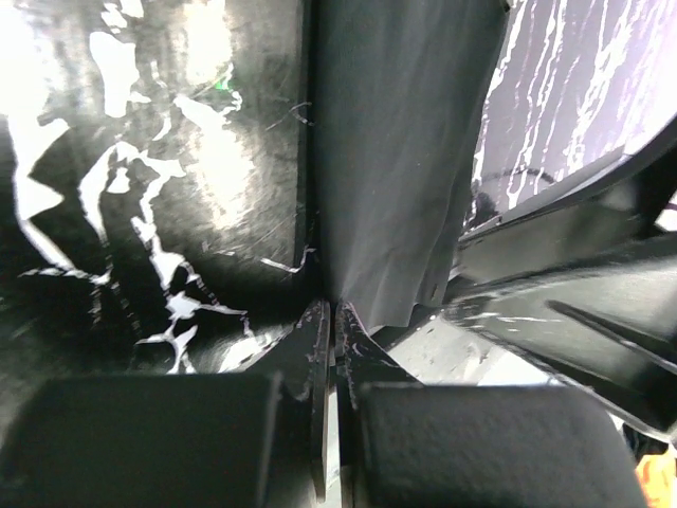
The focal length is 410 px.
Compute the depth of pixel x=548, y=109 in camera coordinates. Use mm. 246
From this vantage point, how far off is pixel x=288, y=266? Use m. 0.133
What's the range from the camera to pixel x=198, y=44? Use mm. 87
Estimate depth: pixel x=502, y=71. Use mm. 187
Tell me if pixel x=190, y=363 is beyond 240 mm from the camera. No.
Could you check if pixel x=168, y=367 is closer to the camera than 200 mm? Yes.
